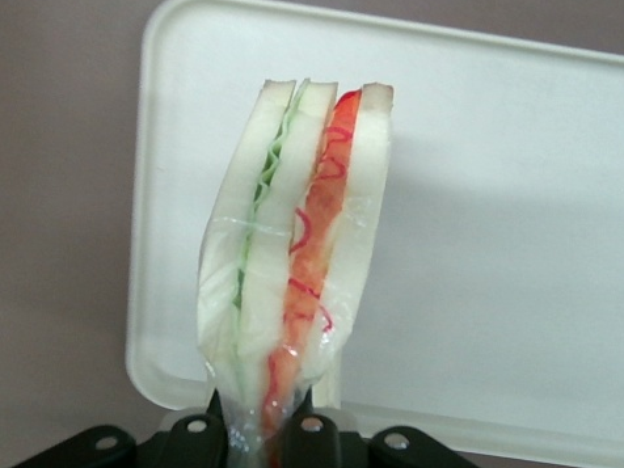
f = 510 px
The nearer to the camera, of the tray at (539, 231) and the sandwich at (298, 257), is the sandwich.
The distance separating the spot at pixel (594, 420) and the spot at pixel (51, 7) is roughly 17.2 inches.
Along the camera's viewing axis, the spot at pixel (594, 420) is 14.0 inches out.
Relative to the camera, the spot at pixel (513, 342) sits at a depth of 13.3 inches.
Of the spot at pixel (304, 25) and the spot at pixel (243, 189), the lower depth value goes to the spot at pixel (243, 189).
